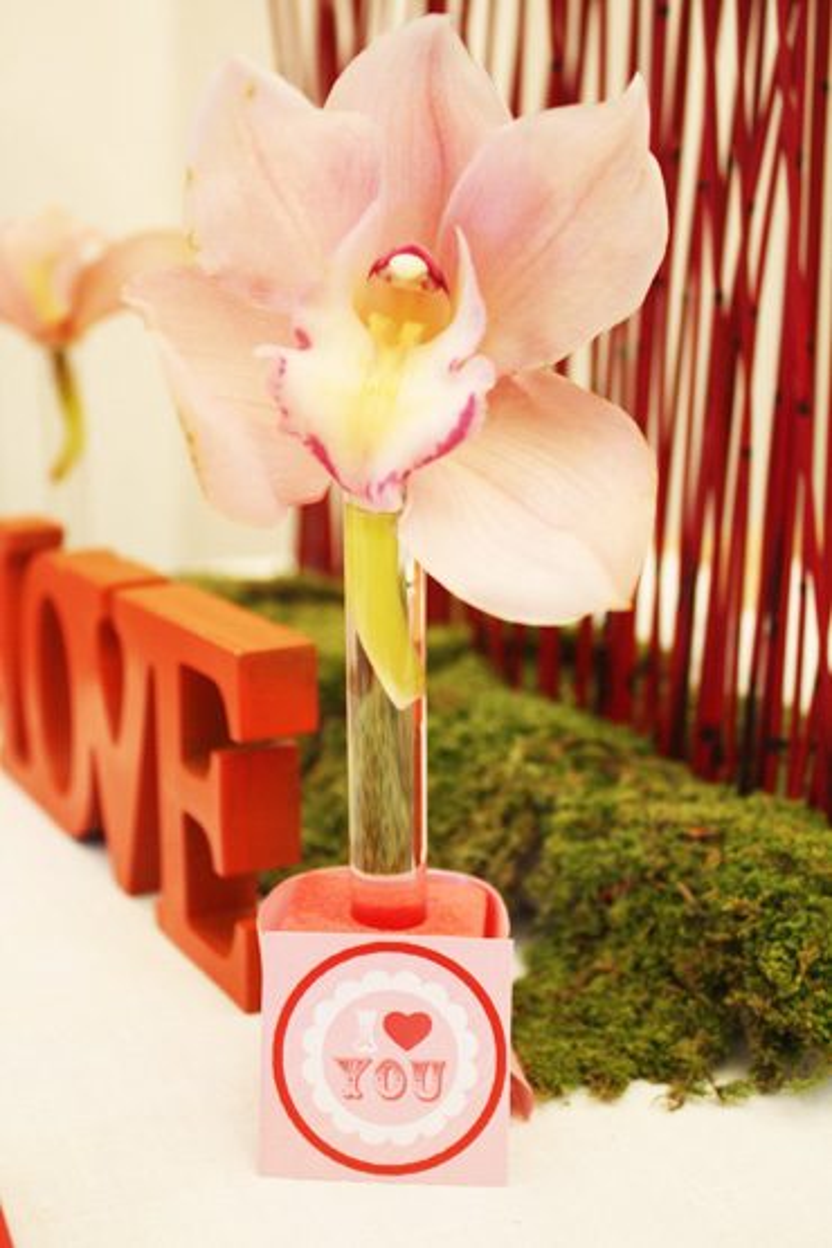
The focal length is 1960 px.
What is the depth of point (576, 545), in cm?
37.8
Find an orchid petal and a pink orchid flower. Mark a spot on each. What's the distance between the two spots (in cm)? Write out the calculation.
Orchid petal: at (561, 225), depth ≈ 38.0 cm
Pink orchid flower: at (421, 318), depth ≈ 39.1 cm
Offset across the image ≈ 3.1 cm
Depth offset = 39.1 − 38.0 = 1.1 cm
Total distance = √(offset across the image² + depth offset²) = √(3.1² + 1.1²) = 3.3 cm
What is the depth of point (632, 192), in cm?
37.3
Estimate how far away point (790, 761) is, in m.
0.507
